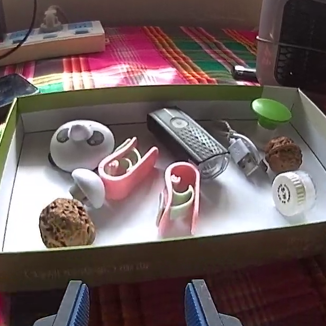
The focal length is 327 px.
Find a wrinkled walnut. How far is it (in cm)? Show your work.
Pixel: (65, 222)
Opposite edges: (38, 224), (91, 220)
Size in the image = √((91 − 38)² + (224 − 220)²) = 53 px
Physical size ≈ 2.7 cm
Depth = focal length × physical size / size in the image = 327 × 2.7 / 53 = 16.7 cm
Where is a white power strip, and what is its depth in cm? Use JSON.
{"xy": [53, 45], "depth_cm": 36.5}
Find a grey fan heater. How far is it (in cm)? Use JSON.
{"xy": [310, 43], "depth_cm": 25.4}
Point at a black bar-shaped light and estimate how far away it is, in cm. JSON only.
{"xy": [186, 141], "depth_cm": 20.8}
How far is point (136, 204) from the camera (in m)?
0.199
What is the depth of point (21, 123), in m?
0.240
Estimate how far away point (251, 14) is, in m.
0.506
